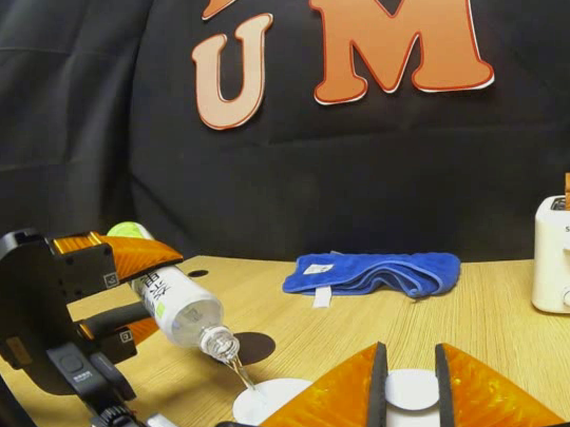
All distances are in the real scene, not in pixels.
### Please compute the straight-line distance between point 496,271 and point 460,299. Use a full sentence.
The vector from point 496,271 to point 460,299 has a length of 5.1 in.

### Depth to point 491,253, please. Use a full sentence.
Along the camera's viewing axis, point 491,253 is 21.6 in out.

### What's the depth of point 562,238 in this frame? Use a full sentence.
The distance between the lens and point 562,238 is 11.7 in.

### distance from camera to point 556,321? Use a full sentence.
In camera coordinates, point 556,321 has a depth of 12.0 in.

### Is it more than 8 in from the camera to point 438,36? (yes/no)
yes

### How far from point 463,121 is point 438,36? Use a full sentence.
Between point 438,36 and point 463,121, the distance is 7.7 in.

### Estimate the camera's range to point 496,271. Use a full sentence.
The photo places point 496,271 at a depth of 20.2 in.

